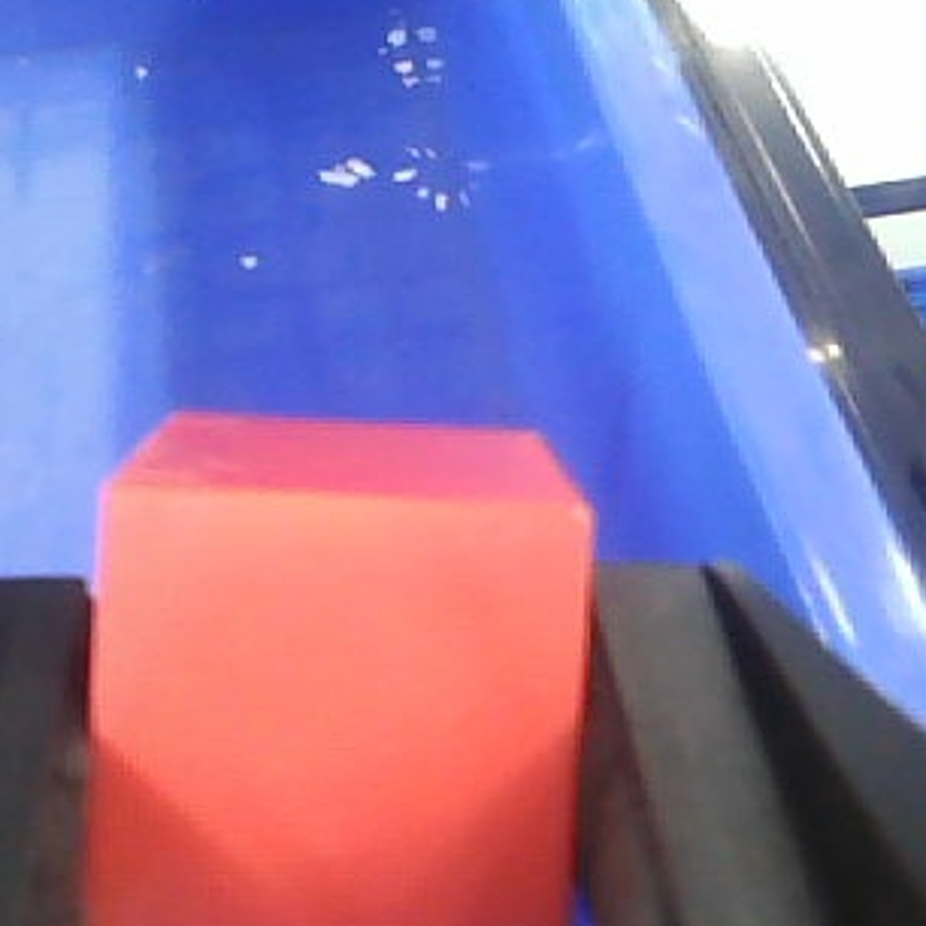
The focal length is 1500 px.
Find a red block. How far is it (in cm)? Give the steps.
Position in the image: (346, 606)
Endpoints: (91, 686), (580, 713)
Size in pixels = √((580 - 91)² + (713 - 686)²) = 490 px
Physical size ≈ 3.3 cm
Depth = focal length · physical size / size in pixels = 1500 · 3.3 / 490 = 10.1 cm
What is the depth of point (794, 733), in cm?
8.9
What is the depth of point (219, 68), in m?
0.591
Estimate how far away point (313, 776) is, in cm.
10.3
